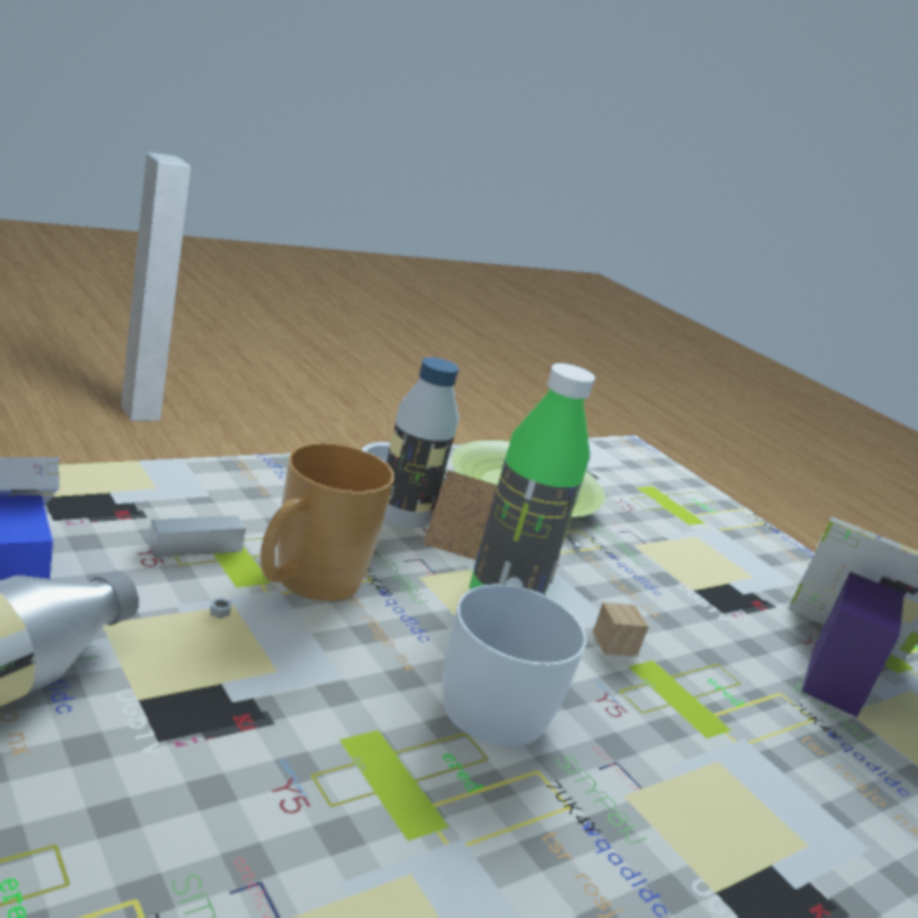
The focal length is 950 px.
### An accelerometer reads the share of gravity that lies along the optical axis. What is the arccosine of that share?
67 degrees.

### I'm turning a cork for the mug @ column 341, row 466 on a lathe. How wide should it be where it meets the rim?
7.0 cm.

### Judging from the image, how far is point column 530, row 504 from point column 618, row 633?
11.4 cm.

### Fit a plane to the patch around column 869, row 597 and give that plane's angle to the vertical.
90 degrees.

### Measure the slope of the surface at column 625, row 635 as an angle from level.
90 degrees.

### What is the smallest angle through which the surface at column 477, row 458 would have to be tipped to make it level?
26 degrees.

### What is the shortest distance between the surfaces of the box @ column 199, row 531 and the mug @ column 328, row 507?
2.6 cm.

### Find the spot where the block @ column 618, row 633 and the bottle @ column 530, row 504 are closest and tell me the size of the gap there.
4.1 cm.

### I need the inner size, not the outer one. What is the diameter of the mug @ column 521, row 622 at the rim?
7.8 cm.

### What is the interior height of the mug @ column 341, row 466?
8.3 cm.

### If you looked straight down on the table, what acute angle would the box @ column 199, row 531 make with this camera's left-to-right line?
29 degrees.

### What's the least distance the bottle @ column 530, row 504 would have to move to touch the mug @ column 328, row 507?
7.8 cm.

